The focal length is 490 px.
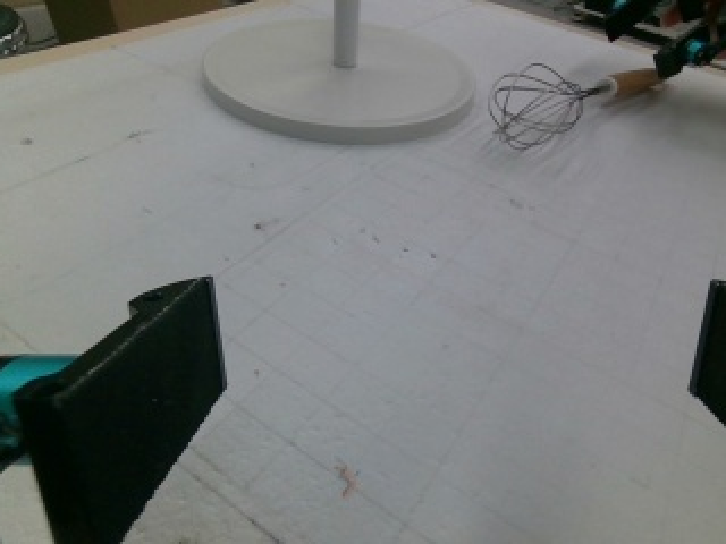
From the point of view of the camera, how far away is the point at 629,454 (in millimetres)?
171

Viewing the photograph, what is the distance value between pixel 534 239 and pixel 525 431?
0.120 metres

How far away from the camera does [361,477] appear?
16.2 centimetres

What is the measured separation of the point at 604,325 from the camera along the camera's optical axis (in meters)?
0.218

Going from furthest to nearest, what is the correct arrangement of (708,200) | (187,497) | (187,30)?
1. (187,30)
2. (708,200)
3. (187,497)

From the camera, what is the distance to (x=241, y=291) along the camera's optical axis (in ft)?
0.723

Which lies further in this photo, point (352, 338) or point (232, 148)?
point (232, 148)

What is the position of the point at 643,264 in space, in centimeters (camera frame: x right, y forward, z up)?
(15.1, 25.2, 0.4)

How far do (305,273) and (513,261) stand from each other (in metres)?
0.105

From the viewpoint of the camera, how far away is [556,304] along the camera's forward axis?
226 millimetres

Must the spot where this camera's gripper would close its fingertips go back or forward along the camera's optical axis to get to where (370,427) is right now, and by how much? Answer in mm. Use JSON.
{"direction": "forward", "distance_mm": 64}

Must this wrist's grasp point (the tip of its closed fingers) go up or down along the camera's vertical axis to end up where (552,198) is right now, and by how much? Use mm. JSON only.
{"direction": "up", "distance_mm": 53}

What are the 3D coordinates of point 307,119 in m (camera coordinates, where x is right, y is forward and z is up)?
(-0.035, 0.320, 0.098)

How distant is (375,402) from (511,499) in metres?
0.057

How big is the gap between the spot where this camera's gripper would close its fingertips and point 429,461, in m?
0.080

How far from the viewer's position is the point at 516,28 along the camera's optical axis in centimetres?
54.2

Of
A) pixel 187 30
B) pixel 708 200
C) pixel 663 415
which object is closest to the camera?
pixel 663 415

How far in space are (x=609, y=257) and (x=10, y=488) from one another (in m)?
0.265

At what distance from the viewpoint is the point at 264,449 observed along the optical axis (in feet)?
0.551

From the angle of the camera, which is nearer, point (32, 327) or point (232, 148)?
point (32, 327)

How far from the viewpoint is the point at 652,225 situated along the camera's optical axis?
280 mm

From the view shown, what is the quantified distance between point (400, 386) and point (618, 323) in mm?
111

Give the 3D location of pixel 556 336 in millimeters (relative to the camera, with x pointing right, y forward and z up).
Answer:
(86, 211, -29)

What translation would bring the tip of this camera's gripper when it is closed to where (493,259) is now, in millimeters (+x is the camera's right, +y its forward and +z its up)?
(47, 135, 14)

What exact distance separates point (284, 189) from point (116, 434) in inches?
8.78

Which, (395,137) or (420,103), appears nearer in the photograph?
(395,137)

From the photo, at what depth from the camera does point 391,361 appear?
0.647 ft
